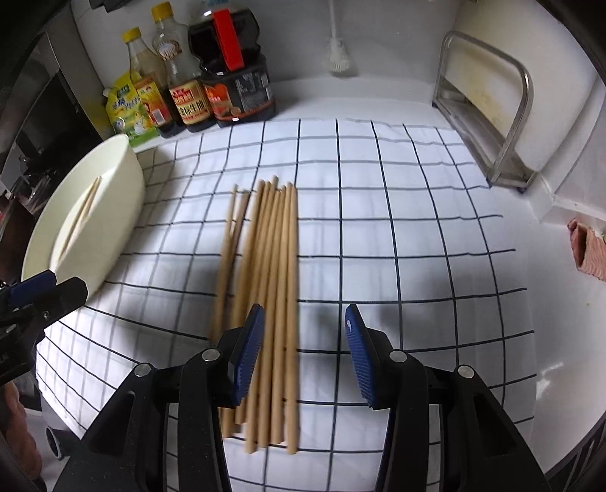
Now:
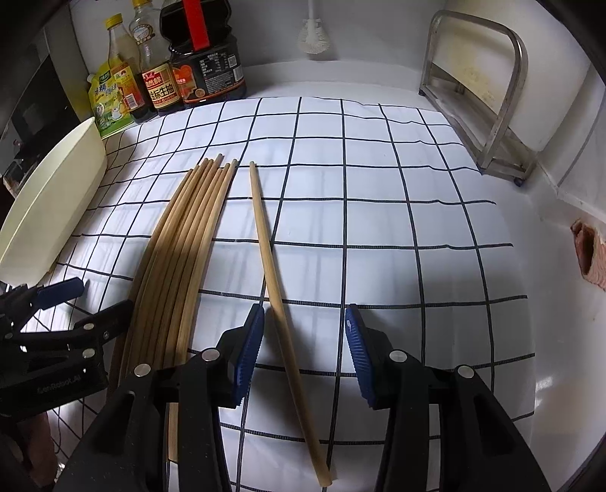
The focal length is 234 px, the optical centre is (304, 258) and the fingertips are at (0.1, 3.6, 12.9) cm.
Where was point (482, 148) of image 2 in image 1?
[492, 165]
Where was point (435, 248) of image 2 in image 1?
[458, 255]
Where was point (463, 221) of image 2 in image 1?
[478, 233]
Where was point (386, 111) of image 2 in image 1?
[411, 132]
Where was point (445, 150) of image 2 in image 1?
[462, 170]
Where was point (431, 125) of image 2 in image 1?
[449, 144]
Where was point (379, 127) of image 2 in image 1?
[408, 150]
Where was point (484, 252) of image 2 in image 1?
[494, 257]
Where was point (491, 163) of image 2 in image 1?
[499, 178]
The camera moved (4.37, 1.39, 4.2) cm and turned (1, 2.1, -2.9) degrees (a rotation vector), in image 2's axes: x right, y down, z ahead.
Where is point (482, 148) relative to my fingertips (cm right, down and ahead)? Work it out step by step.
In image 1: (492, 165)
Lens distortion: too large to triangulate
Estimated depth: about 17.1 cm
Right of the camera: about 18.8 cm
Down from the camera: about -11.6 cm
From the fingertips = (right, down, depth) - fingertips = (18.8, -11.6, 17.1) - (0.1, 3.6, 12.9) = (18.7, -15.2, 4.2) cm
Between the fingers? no
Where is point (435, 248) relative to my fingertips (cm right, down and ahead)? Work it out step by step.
In image 1: (458, 255)
Lens distortion: too large to triangulate
Estimated depth: about 13.3 cm
Right of the camera: about 8.4 cm
Down from the camera: about -0.7 cm
From the fingertips = (right, down, depth) - fingertips = (8.4, -0.7, 13.3) - (0.1, 3.6, 12.9) = (8.3, -4.3, 0.4) cm
Between the fingers? no
